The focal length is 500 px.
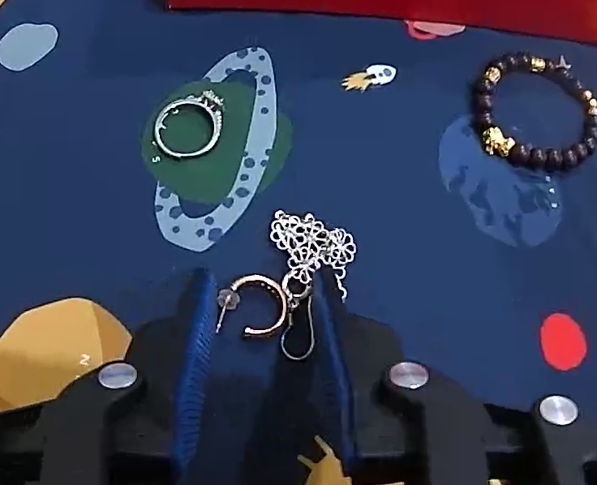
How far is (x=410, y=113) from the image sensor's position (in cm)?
16.9

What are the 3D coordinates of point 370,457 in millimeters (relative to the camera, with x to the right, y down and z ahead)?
(11, 34, 73)

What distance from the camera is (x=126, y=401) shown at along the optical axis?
72 millimetres

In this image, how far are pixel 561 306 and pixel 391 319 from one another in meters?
0.063

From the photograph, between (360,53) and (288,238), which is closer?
(288,238)

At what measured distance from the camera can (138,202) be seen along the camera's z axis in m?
0.136

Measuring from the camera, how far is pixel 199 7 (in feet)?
0.553

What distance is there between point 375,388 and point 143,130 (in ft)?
0.345

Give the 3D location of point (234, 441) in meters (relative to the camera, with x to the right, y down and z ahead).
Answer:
(-0.015, 0.050, 0.117)

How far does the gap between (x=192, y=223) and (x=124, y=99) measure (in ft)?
0.161

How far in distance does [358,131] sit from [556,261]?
3.28 inches

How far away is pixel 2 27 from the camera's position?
150 mm

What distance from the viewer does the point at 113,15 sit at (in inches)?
6.33

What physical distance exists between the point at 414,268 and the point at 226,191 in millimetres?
60

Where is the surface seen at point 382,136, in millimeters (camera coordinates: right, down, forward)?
(28, -35, 162)

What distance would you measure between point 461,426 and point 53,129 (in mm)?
137

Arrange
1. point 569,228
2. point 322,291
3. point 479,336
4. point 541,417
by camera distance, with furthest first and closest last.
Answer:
point 569,228
point 479,336
point 322,291
point 541,417

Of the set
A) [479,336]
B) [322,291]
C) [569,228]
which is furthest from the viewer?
[569,228]

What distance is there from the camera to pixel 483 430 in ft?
0.234

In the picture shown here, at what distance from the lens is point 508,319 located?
145mm

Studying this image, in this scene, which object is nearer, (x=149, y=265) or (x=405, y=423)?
(x=405, y=423)

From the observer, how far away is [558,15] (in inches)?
7.47

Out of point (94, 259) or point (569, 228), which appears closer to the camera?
point (94, 259)
